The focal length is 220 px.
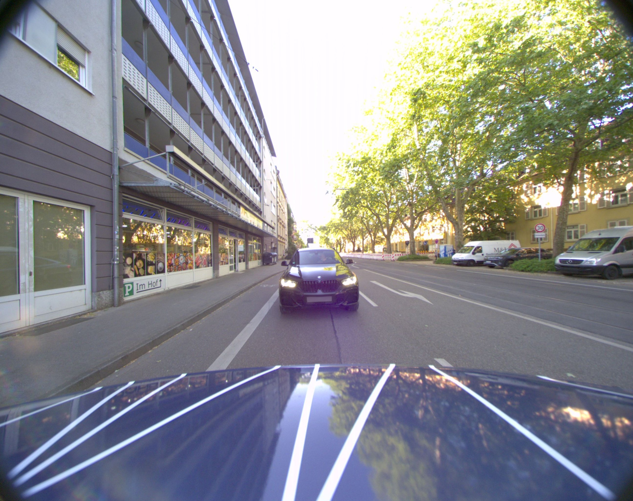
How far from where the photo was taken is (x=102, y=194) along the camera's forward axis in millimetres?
5423

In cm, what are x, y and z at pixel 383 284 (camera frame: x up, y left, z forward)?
(-154, -326, 1097)

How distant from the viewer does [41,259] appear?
431 cm

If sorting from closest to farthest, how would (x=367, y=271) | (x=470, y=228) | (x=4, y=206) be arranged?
(x=4, y=206) < (x=367, y=271) < (x=470, y=228)

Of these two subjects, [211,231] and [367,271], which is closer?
[211,231]

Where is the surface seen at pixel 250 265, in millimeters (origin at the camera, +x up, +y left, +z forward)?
(-1073, 5940, 19533)

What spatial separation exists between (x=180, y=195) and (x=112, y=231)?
71.3 inches

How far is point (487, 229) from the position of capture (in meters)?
30.5

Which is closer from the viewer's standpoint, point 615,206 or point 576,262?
point 576,262

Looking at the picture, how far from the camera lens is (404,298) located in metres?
7.73

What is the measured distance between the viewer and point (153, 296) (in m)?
7.31

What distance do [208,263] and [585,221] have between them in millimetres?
34569

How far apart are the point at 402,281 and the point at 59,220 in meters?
12.3

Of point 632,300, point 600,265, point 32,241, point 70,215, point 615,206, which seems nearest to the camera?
point 32,241

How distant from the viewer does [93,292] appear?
513 centimetres

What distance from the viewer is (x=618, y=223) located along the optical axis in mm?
20025

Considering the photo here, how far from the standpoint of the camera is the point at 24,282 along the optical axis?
394 cm

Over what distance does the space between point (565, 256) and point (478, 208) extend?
21176 mm

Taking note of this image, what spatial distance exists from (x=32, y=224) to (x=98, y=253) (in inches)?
49.4

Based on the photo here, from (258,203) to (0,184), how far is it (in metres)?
19.6

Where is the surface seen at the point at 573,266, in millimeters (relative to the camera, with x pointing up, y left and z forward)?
(-689, -13363, 11636)

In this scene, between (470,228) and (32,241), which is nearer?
(32,241)

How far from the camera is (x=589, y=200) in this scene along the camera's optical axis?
22.1 m
